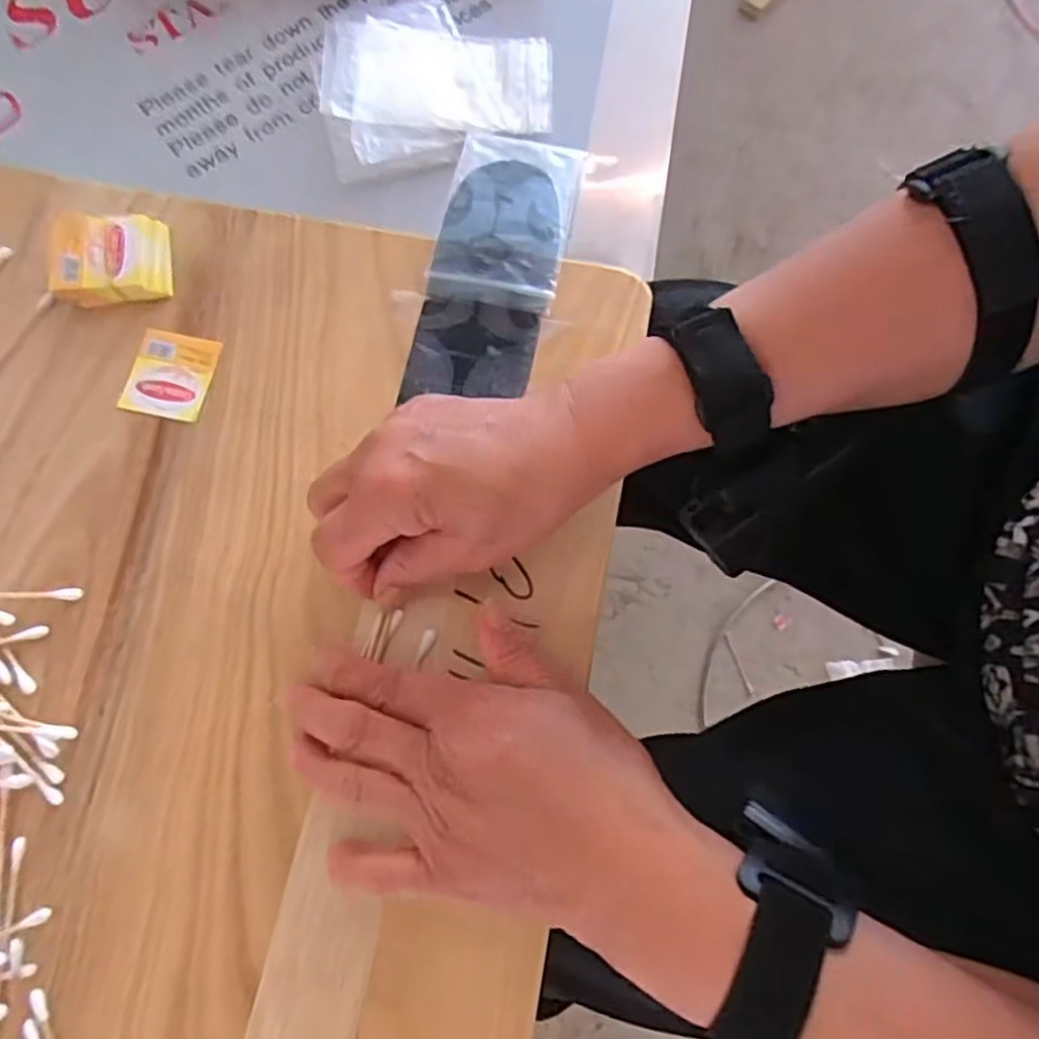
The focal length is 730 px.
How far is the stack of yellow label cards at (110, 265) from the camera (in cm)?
36.1
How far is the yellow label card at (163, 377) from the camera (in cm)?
35.4
